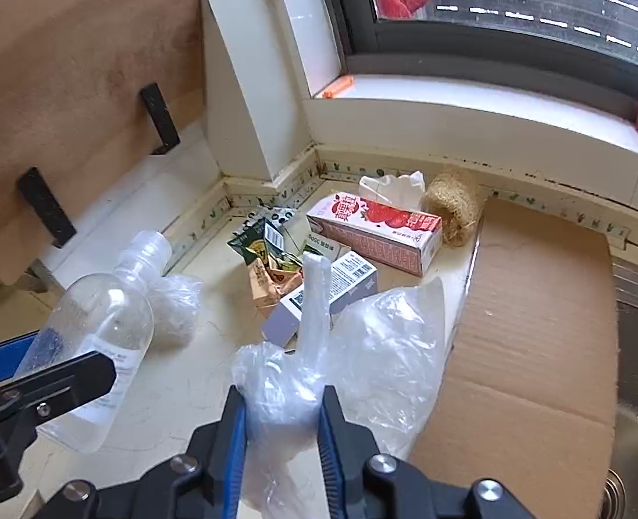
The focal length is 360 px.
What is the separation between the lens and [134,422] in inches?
10.35

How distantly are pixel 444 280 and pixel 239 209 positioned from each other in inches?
10.77

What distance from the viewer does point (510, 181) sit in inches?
14.22

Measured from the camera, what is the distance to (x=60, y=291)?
303 mm

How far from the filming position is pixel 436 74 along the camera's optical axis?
42.1 cm

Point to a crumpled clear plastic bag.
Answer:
[327, 368]

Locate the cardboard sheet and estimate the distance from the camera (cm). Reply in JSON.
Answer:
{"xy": [542, 322], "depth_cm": 25.7}

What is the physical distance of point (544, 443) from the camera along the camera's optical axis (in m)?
0.189

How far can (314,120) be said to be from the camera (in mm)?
449

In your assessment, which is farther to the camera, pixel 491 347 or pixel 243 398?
pixel 491 347

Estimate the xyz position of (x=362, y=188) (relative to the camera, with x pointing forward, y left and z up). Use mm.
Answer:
(376, -46, 76)

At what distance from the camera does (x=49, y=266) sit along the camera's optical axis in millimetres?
274

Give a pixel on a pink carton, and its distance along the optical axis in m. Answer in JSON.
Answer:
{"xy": [373, 234], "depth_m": 0.323}

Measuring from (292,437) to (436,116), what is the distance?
1.223 ft

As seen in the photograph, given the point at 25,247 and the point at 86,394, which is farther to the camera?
the point at 25,247

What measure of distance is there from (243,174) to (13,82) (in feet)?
1.011

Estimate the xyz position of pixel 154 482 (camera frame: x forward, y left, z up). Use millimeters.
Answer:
(62, 36, -49)

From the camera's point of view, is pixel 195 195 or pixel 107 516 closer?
pixel 107 516

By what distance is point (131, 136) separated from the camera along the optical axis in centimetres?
29.2

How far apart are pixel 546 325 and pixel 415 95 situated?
285 millimetres
